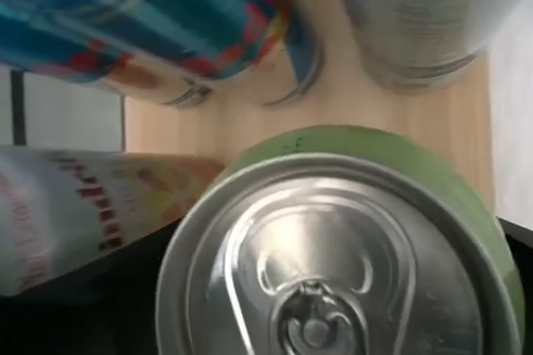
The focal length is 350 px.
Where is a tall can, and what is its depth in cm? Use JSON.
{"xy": [338, 253], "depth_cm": 6.8}
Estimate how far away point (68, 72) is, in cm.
11.8
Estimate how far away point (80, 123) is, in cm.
130.6
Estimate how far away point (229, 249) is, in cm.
7.3
